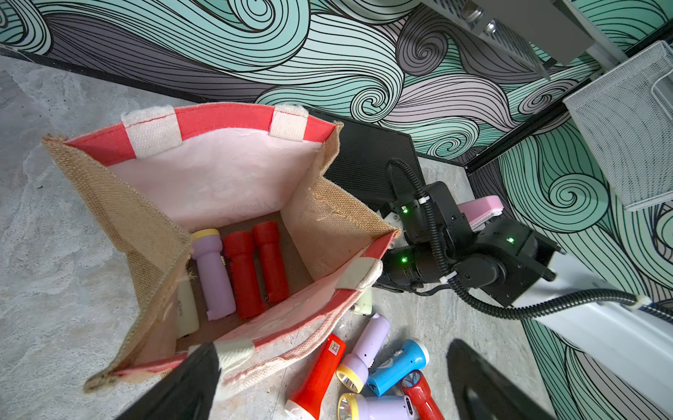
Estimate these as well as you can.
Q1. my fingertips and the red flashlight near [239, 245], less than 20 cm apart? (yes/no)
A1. No.

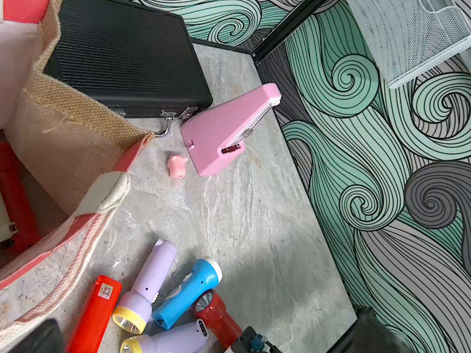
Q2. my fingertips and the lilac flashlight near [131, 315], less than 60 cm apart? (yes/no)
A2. Yes.

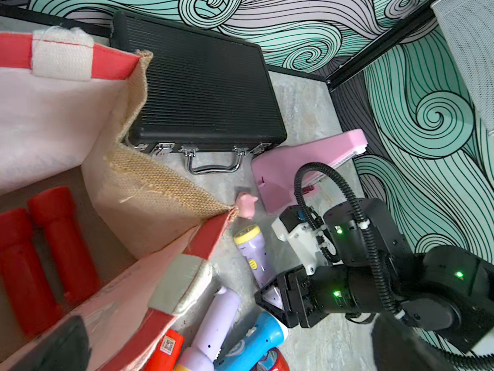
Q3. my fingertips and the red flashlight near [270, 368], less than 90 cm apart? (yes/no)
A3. Yes.

